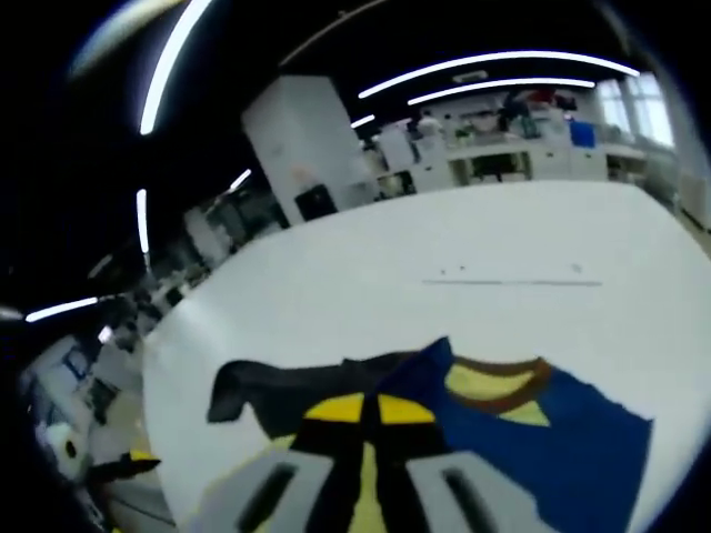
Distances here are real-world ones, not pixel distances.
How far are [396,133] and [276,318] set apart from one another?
2.19 meters

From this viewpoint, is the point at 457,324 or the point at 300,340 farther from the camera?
the point at 300,340

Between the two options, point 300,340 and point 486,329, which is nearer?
point 486,329

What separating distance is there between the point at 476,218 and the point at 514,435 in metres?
0.53

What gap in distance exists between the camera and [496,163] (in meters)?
2.35

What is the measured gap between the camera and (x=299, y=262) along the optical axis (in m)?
0.76

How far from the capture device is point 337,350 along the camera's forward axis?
33.4 cm

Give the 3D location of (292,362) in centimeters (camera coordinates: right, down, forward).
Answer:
(-11.3, 11.5, 34.4)

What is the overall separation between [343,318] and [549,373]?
316mm

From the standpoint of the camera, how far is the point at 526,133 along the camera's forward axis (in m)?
3.29

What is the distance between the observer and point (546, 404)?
0.14 m

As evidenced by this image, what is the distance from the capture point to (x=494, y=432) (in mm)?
144

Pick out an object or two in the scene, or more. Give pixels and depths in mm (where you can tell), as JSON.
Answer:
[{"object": "blue fabric", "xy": [556, 433]}, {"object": "collar", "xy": [500, 372], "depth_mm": 197}, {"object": "dark grey sleeve", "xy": [278, 389], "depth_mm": 283}]

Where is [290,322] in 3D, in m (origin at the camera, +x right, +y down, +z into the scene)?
(-0.149, 0.067, 0.451)

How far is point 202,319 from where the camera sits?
71.5cm

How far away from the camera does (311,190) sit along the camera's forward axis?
8.009 feet

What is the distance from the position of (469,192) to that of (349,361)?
74.4 cm

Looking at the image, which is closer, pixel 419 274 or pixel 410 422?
pixel 410 422
